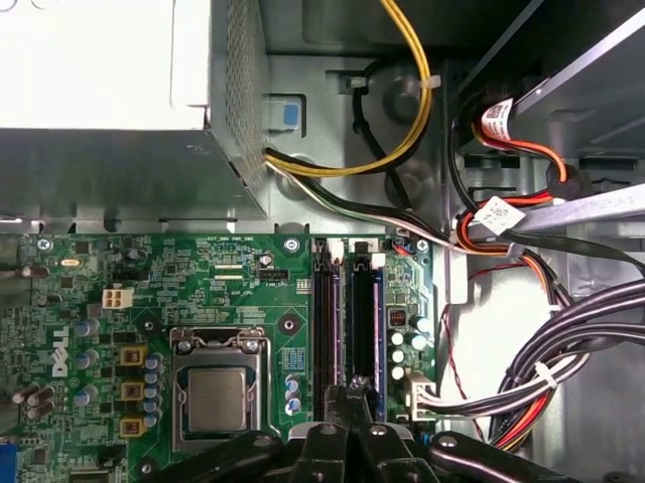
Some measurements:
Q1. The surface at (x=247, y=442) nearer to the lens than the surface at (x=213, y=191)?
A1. yes

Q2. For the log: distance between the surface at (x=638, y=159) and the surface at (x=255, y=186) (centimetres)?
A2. 23.2 centimeters

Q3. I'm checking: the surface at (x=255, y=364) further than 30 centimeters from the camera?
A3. no

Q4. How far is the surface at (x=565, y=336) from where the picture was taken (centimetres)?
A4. 16.9 centimeters

